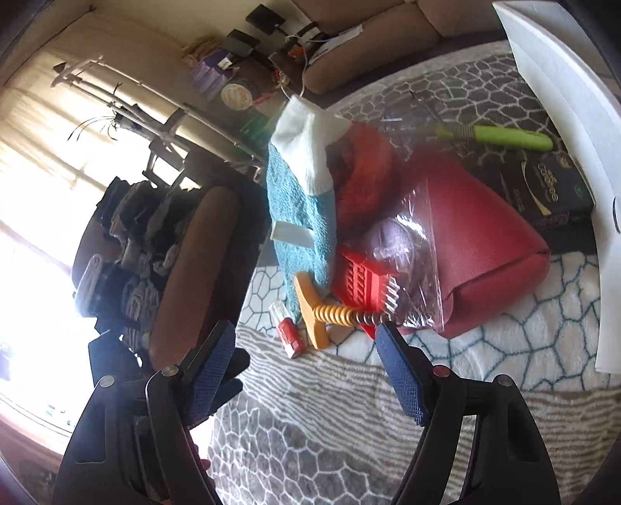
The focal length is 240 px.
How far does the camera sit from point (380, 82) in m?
0.344

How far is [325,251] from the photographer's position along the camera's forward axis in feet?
0.557

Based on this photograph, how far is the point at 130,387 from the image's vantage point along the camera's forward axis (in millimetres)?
65

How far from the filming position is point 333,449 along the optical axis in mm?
158

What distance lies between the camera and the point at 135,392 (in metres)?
0.062

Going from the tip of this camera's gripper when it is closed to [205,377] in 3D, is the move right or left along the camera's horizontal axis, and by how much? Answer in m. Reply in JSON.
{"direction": "left", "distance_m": 0.040}

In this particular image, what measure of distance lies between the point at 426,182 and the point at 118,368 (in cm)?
25.4

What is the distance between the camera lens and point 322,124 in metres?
0.118

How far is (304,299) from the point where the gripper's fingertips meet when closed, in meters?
0.081

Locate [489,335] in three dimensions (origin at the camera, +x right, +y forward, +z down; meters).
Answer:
(0.124, 0.119, 0.052)

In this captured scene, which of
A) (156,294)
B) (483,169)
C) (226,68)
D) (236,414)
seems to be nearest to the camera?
(483,169)

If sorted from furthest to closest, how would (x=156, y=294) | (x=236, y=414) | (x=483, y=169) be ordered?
1. (x=156, y=294)
2. (x=236, y=414)
3. (x=483, y=169)

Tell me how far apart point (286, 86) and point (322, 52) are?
256 millimetres

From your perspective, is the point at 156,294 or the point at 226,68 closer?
the point at 156,294

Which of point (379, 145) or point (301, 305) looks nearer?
point (379, 145)

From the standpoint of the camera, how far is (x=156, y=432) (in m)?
0.044

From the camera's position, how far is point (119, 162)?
3.336 feet

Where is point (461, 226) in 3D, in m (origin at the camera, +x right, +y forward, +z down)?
(0.081, 0.105, -0.017)

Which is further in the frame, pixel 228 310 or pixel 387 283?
pixel 228 310

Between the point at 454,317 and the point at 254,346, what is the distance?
0.824 ft

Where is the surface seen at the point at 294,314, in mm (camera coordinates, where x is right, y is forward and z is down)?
(-11, 246, 58)

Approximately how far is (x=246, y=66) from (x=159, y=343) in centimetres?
166.8

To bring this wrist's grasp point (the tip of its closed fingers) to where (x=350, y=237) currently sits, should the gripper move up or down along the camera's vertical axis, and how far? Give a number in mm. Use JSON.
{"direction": "up", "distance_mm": 52}

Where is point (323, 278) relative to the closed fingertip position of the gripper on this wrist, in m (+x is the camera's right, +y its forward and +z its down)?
(0.014, 0.068, -0.020)

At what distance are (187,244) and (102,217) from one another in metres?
0.479

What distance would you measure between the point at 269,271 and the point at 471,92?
37.8 cm

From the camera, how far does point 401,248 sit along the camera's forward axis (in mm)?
135
